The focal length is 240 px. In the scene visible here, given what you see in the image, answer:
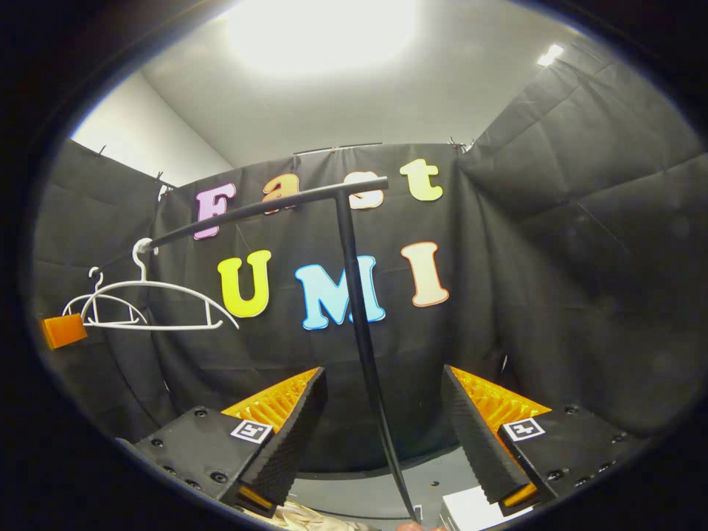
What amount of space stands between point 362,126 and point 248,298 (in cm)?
219.3

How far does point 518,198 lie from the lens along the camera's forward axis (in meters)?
0.67

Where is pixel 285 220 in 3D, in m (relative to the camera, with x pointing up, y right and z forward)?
(0.240, -0.328, 1.066)

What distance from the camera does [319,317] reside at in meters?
0.94

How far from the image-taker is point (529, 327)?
2.165 feet

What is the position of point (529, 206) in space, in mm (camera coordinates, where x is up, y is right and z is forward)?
(239, 589, 619)

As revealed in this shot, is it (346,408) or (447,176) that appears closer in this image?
(346,408)

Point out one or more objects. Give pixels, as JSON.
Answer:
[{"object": "stand", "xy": [359, 317]}]

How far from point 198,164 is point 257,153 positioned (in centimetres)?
75.5

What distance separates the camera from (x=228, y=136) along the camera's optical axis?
1.96 metres

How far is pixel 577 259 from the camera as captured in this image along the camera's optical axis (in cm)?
44.7

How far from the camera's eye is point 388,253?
1018 mm

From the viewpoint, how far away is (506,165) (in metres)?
0.67

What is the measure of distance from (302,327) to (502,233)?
3.072ft

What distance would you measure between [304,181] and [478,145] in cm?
86.6

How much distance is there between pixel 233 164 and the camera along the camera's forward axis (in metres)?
2.51

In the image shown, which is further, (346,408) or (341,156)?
(341,156)

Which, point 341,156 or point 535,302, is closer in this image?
point 535,302
